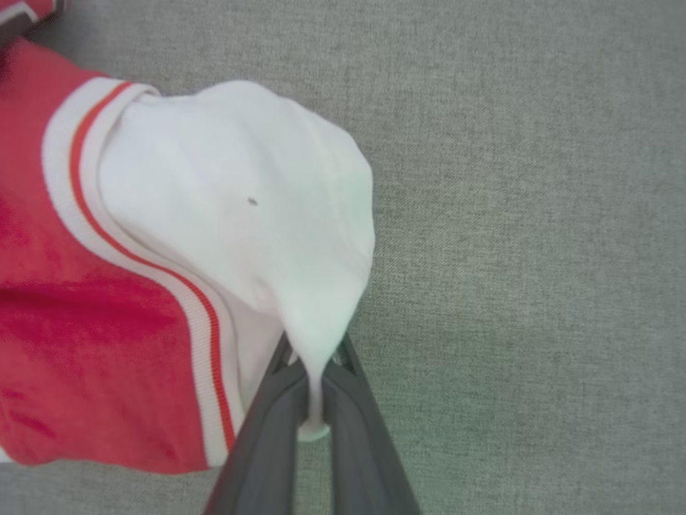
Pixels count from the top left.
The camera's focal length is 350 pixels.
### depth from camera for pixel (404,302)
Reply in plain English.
Maybe 13.4 cm.

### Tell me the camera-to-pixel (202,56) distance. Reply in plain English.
About 13.8 cm.

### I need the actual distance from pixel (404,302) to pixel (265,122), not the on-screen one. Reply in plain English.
I'd say 7.9 cm.

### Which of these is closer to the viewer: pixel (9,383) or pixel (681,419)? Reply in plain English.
Pixel (9,383) is closer.

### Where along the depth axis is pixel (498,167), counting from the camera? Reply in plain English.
About 14.7 cm from the camera.

